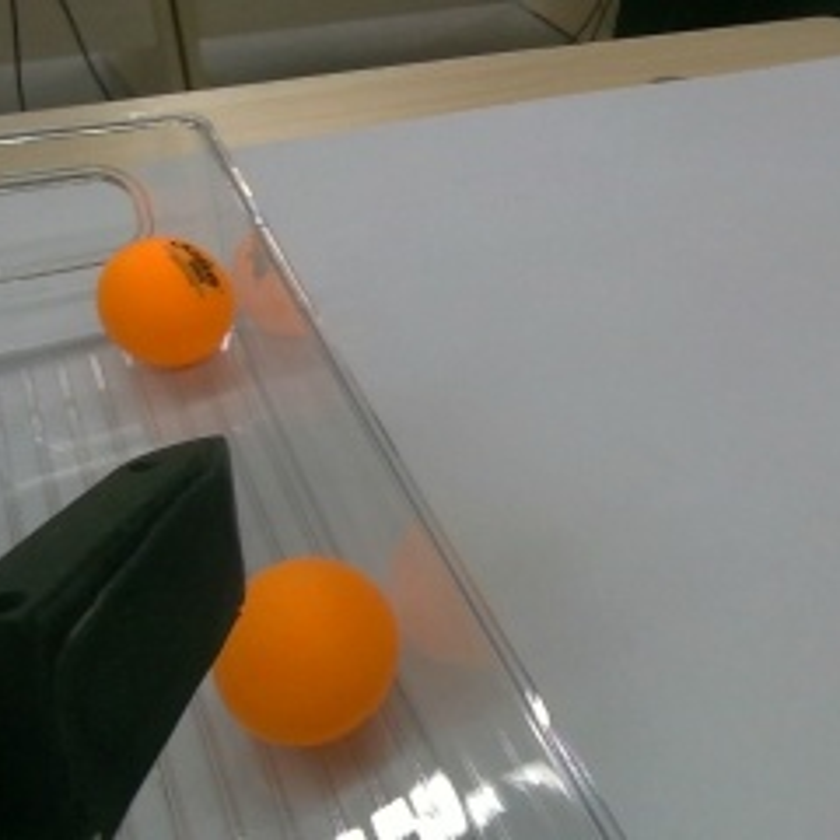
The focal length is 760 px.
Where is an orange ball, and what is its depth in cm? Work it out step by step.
Location: (309, 656)
Edges: (276, 739), (347, 564)
Size in the image = √((347 - 276)² + (739 - 564)²) = 189 px
Physical size ≈ 3.8 cm
Distance from the camera = focal length × physical size / size in the image = 760 × 3.8 / 189 = 15.3 cm
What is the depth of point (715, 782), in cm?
18.2
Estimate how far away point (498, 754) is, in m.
0.179
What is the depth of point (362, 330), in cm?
27.0
